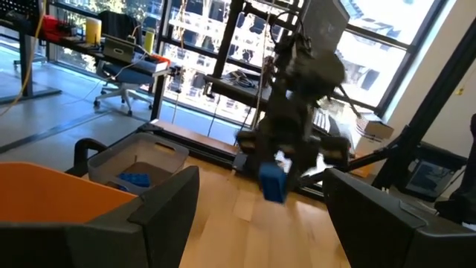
To line the gripper up with the blue block at 271,173, it needs to move 4 cm right.
